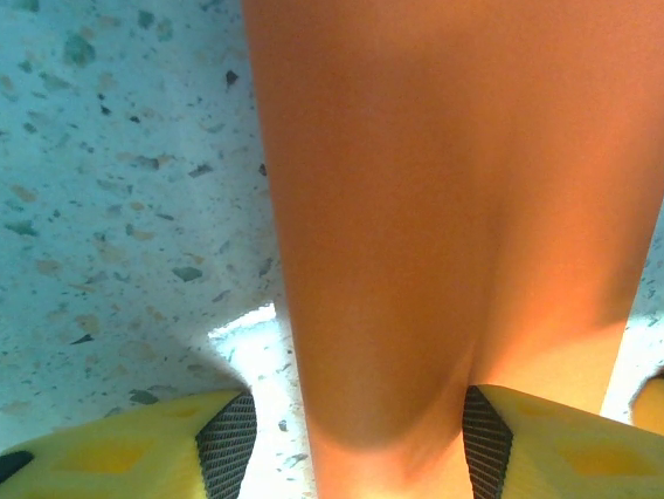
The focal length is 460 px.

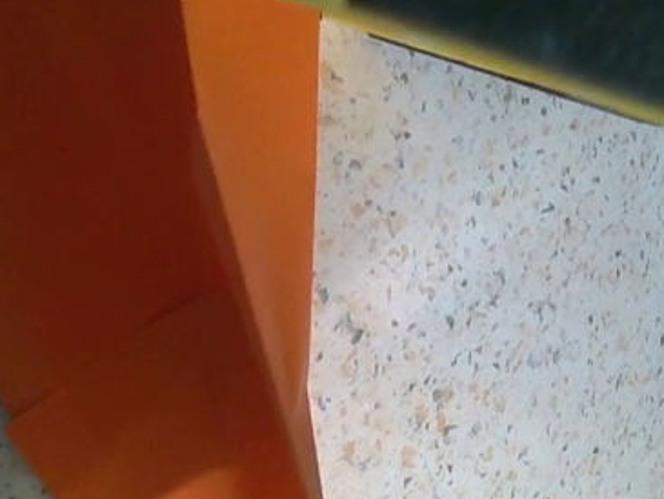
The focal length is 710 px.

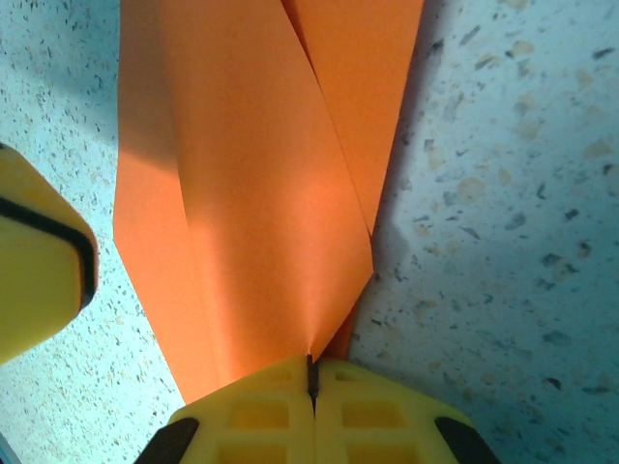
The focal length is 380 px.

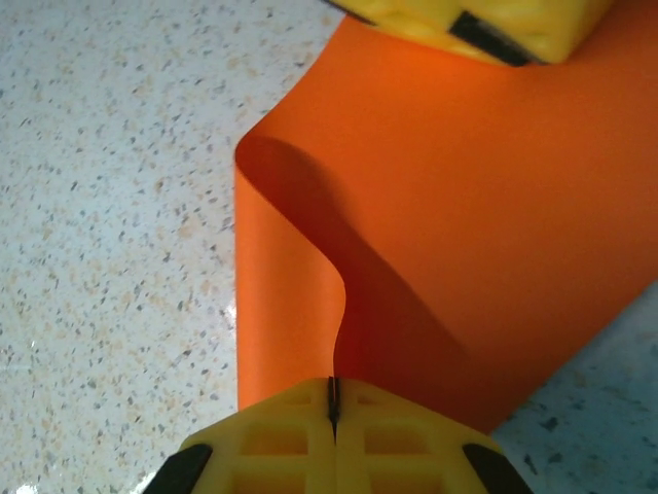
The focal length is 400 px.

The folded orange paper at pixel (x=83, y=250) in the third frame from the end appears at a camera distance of 9.8cm.
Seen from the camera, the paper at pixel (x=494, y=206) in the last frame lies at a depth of 9.0cm.
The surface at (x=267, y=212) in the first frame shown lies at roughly 7.4cm from the camera.
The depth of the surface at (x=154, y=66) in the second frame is 10.2cm.
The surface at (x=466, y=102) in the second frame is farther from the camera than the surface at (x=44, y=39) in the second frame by 5.4cm.
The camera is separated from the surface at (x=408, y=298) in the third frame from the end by 14.1cm.
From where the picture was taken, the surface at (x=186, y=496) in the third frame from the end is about 10.9cm away.
